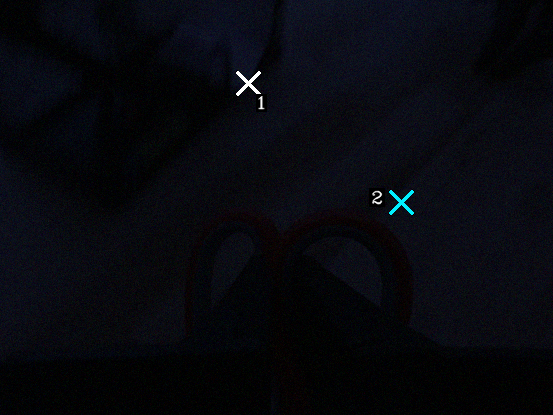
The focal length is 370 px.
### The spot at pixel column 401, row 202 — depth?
22.7 cm

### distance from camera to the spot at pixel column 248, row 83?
28.4 cm

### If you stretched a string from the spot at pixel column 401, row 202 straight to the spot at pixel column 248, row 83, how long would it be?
14.4 cm

